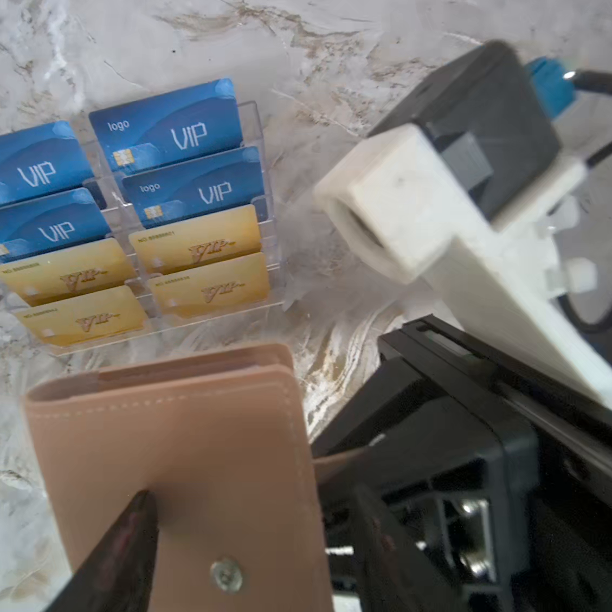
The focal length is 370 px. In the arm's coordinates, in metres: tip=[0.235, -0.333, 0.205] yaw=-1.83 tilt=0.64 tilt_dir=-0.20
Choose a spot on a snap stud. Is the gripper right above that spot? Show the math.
Snap stud: pixel (226, 575)
Where the gripper would land: (259, 417)
Gap right in the image ≈ -0.007 m
Gap up in the image ≈ -0.016 m
Image right, in the arm's axes = (cos(yaw), sin(yaw)) = (cos(-1.83), sin(-1.83)) = (-0.256, -0.967)
Image up, in the arm's axes = (-sin(yaw), cos(yaw)) = (0.967, -0.256)
Move = gap right * image right + gap up * image up = -0.007 * (-0.256, -0.967) + (-0.016) * (0.967, -0.256) = (-0.014, 0.011) m
New position = tip + move = (0.235, -0.333) + (-0.014, 0.011) = (0.221, -0.322) m
Distance to move = sqrt((-0.014)^2 + 0.011^2) = 0.018 m
Lined up (within 0.02 m)? 0.018 < 0.02, so yes
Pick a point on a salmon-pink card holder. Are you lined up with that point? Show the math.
Salmon-pink card holder: pixel (189, 440)
Where the gripper would land: (259, 417)
Gap right in the image ≈ -0.014 m
Gap up in the image ≈ 0.019 m (measured parallel to the ground, though from here the point appears below the landing spot)
Image right, in the arm's axes = (cos(yaw), sin(yaw)) = (cos(-1.83), sin(-1.83)) = (-0.256, -0.967)
Image up, in the arm's axes = (-sin(yaw), cos(yaw)) = (0.967, -0.256)
Move = gap right * image right + gap up * image up = -0.014 * (-0.256, -0.967) + 0.019 * (0.967, -0.256) = (0.022, 0.009) m
New position = tip + move = (0.235, -0.333) + (0.022, 0.009) = (0.257, -0.324) m
Distance to move = sqrt(0.022^2 + 0.009^2) = 0.024 m
Lined up (within 0.02 m)? 0.024 >= 0.02, so no
